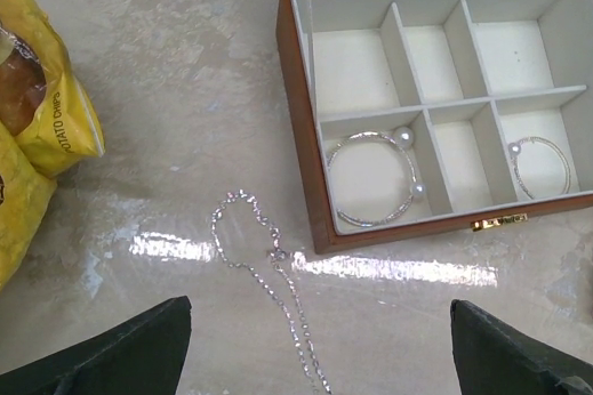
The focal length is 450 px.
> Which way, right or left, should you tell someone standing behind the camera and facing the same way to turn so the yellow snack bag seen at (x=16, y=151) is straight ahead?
left
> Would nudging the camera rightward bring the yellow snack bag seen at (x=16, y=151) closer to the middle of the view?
no
